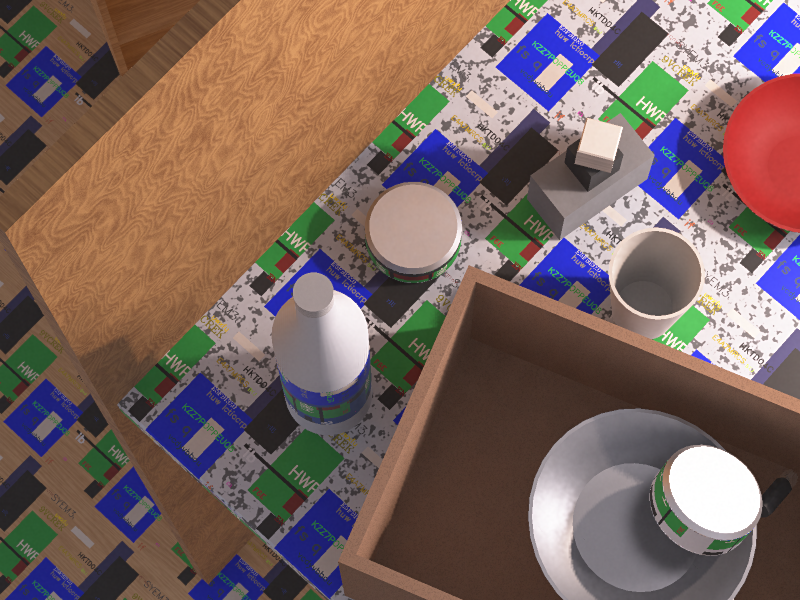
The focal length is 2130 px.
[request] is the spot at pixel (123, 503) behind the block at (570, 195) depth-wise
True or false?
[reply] True.
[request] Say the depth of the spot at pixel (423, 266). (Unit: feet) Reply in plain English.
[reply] Looking through the camera, the spot at pixel (423, 266) is about 6.1 ft away.
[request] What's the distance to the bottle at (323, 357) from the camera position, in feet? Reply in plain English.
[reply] As far as I can tell, the bottle at (323, 357) is 5.4 ft from the camera.
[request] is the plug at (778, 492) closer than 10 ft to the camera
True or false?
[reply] True.
